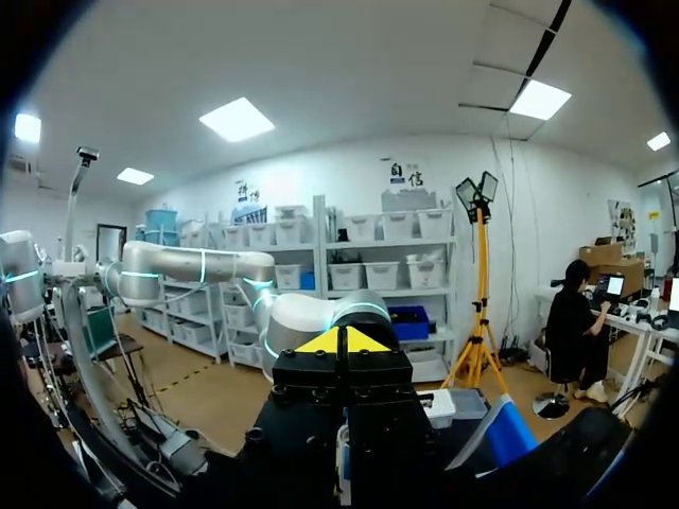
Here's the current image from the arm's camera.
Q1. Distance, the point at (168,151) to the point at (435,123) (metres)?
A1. 3.27

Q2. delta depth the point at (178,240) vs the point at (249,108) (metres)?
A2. 1.24

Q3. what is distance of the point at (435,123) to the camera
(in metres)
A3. 2.02

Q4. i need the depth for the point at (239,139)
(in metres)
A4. 2.21

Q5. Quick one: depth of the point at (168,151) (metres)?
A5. 2.03

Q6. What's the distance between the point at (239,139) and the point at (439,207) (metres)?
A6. 2.40

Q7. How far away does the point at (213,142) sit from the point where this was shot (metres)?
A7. 2.15

